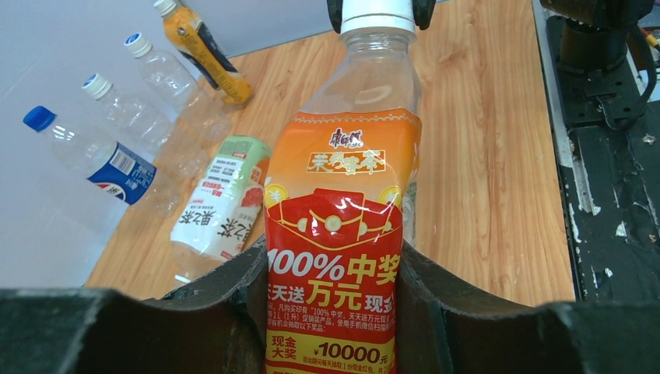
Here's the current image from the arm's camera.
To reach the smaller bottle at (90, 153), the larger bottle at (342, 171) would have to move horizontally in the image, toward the left.
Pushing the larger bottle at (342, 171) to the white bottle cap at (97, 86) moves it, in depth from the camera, farther
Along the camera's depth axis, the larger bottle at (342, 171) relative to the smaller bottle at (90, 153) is closer.
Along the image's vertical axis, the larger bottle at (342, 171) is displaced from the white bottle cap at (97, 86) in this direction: down.
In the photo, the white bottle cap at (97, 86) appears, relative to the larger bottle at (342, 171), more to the left.
